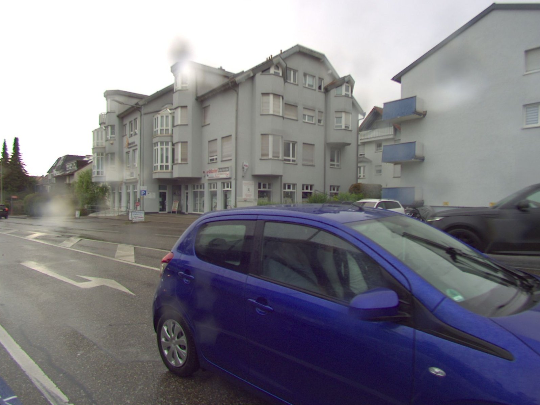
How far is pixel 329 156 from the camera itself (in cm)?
2932

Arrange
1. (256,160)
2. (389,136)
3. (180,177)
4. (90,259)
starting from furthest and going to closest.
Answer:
(389,136) > (180,177) > (256,160) > (90,259)

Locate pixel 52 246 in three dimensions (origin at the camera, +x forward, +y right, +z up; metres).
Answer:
(11.11, -7.43, -1.46)

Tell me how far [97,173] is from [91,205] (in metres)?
6.31

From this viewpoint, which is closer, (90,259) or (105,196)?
(90,259)

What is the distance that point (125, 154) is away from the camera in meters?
32.8

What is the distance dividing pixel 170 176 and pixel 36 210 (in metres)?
22.8

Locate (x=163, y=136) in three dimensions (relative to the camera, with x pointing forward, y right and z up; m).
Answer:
(28.05, -9.04, 5.48)

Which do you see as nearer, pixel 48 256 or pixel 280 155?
pixel 48 256

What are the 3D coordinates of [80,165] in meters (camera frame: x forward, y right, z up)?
(59.78, -34.71, 6.69)

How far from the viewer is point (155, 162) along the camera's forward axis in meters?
28.6

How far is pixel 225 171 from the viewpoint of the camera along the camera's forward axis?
23945mm

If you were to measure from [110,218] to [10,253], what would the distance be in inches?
825

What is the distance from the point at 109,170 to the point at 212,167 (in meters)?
14.2

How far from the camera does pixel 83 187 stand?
39943 mm

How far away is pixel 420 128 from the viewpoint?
21.3 m

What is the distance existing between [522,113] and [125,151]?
3089 cm

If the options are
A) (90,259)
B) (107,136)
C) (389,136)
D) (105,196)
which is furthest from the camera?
(105,196)

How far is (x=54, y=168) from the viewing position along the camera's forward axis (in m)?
74.1

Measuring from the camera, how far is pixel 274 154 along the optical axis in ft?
77.9

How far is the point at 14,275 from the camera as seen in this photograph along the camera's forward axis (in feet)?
22.1

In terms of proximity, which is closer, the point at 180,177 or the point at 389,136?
the point at 180,177

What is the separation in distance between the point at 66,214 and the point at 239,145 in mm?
27580
